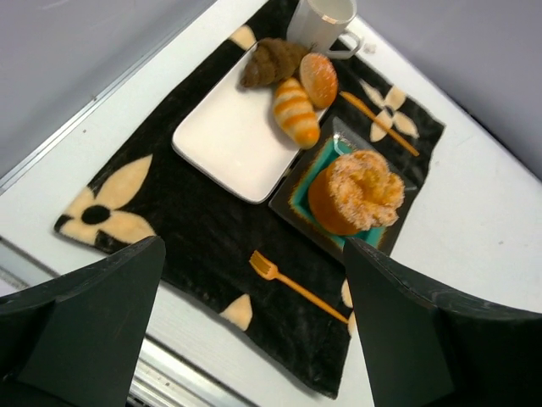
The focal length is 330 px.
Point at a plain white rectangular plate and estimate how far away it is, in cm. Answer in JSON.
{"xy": [230, 137], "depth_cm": 48.3}
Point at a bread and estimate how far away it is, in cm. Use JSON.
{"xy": [294, 114], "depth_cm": 48.4}
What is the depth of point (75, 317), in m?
0.08
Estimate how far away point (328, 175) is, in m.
0.45
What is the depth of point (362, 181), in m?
0.47
